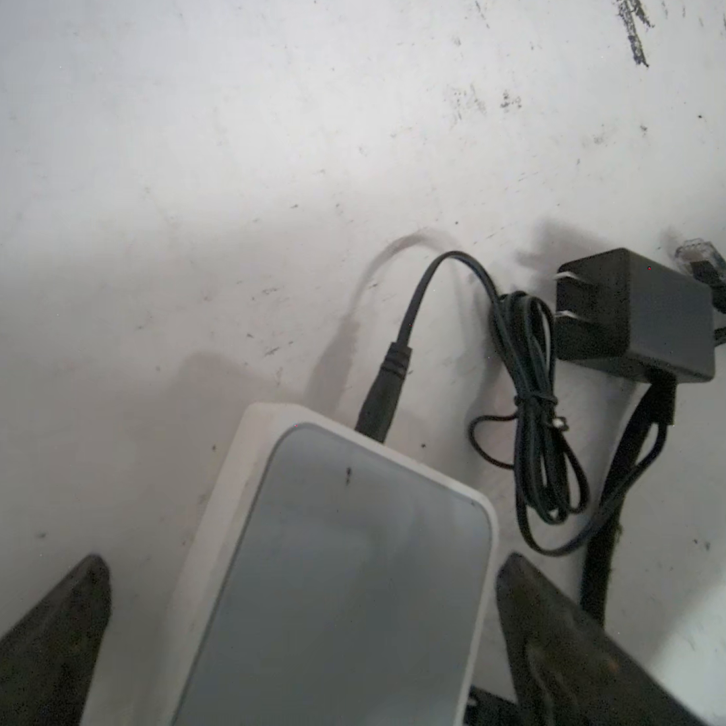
If paper is unrolled rightward across the image from beyond both, which of the black power lead at (395,346) or the black adapter at (635,316) vanishes under it second? Format: JSON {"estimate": "the black adapter"}
Suppose a hand presses on the camera-view right side of the black adapter at (635,316) and shoves it sideways; will the black adapter at (635,316) go away from the gripper or toward the gripper? Format: JSON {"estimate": "toward the gripper"}
